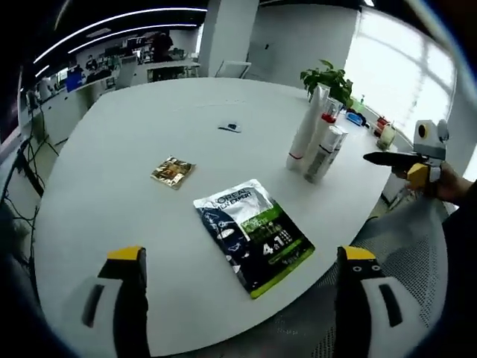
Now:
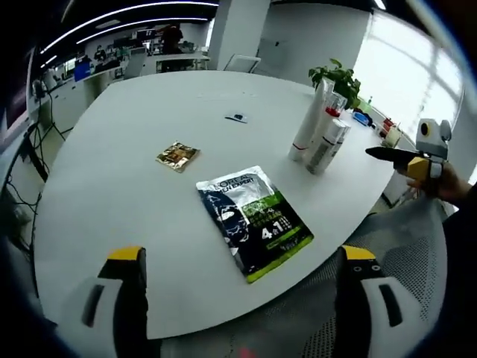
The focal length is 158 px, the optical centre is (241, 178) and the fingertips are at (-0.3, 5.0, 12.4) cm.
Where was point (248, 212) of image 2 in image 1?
[248, 228]
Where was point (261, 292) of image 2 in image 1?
[265, 307]
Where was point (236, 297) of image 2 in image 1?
[240, 312]
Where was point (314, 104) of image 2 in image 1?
[310, 112]
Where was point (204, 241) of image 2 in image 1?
[205, 258]
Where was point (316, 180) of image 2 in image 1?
[314, 189]
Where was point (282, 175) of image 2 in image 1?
[279, 186]
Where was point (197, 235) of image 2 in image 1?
[198, 252]
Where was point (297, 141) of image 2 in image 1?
[294, 150]
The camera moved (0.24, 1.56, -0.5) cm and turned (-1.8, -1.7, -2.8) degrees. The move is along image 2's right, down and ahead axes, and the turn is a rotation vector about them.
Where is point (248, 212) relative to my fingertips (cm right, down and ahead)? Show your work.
In image 1: (248, 228)
Lens distortion: too large to triangulate
Estimated depth ≈ 22.0 cm
Right of the camera = (x − centre x) × depth / focal length = (248 − 241) × 22.0 / 158 = 1.0 cm
Down from the camera = (y − centre y) × depth / focal length = (212 − 178) × 22.0 / 158 = 4.7 cm
Offset = (right, down, depth) − fingertips = (1.0, 4.7, 22.0) − (-0.3, 5.0, 12.4) = (1.3, -0.3, 9.6) cm
Between the fingers? no
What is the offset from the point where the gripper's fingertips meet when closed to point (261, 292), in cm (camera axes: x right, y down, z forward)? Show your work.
In image 1: (265, 307)
Lens distortion: too large to triangulate
Estimated depth ≈ 14.8 cm
Right of the camera ≈ 2.4 cm
Down from the camera ≈ 13.4 cm
Offset = (right, down, depth) − fingertips = (2.4, 13.4, 14.8) − (-0.3, 5.0, 12.4) = (2.7, 8.4, 2.4) cm
Between the fingers? no
